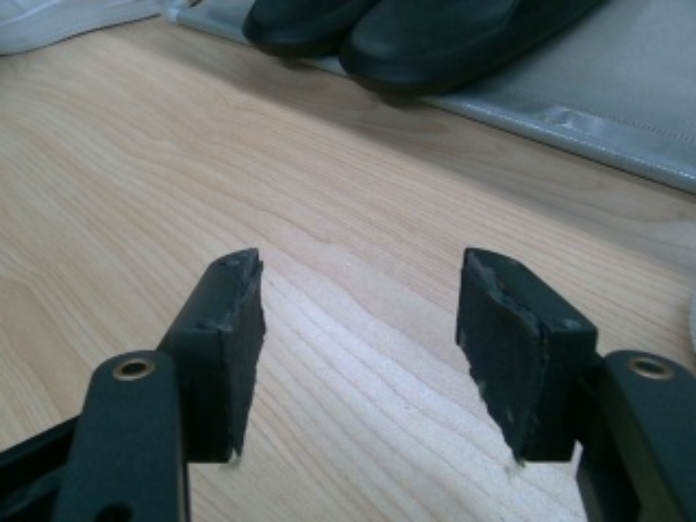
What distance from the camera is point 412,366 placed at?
18.7cm

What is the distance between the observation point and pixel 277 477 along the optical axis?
17.1cm

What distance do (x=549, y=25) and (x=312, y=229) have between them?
17.8 cm

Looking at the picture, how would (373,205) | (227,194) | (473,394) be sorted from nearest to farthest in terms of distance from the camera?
(473,394), (373,205), (227,194)

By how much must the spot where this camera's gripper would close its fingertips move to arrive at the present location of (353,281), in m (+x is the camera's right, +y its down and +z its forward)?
(-0.001, 0.003, 0.103)

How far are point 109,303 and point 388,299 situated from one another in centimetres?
14.1

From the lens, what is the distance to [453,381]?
18.0cm

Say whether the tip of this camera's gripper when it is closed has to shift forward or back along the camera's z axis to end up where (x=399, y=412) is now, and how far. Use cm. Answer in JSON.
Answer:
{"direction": "forward", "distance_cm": 6.5}

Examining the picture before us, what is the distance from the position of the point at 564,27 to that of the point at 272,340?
0.245 m

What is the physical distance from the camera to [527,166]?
237 millimetres

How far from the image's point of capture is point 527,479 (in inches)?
6.19

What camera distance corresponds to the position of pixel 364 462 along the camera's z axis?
0.169m

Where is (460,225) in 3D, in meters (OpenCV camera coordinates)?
(0.052, -0.017, 0.223)

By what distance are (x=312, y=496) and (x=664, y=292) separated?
0.502 ft

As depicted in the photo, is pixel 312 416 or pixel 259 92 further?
pixel 259 92

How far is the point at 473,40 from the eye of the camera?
0.819 ft

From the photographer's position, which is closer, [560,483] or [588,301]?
[560,483]

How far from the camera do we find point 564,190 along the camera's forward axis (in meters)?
0.224

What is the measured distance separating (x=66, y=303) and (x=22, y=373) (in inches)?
1.54

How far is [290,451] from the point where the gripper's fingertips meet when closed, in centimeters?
9.4

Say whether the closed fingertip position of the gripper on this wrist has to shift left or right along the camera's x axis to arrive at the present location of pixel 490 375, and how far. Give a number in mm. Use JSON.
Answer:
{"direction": "right", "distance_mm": 24}

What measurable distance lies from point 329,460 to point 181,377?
0.116 m

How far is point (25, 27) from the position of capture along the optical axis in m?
0.425

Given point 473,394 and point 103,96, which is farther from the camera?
point 103,96

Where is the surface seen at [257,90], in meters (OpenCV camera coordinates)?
(-0.062, -0.117, 0.322)

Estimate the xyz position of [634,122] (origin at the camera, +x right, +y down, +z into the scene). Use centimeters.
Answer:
(13.9, -6.7, 23.6)

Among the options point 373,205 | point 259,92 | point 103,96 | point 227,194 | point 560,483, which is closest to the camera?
point 560,483
